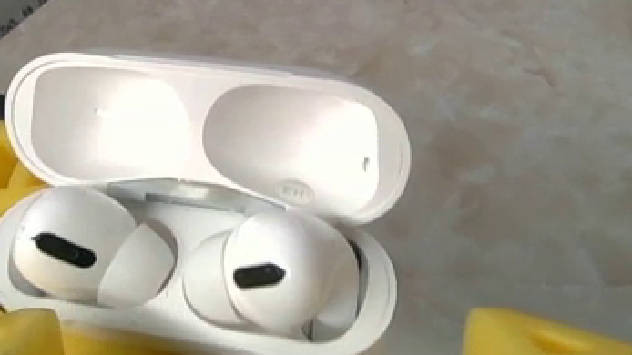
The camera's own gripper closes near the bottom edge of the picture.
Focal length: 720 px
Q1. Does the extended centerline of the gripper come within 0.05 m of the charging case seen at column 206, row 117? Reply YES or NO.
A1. YES

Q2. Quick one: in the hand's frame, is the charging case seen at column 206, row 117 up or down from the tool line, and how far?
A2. 2.1 cm up.

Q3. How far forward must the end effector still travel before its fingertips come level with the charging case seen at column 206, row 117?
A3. About 2.2 cm.

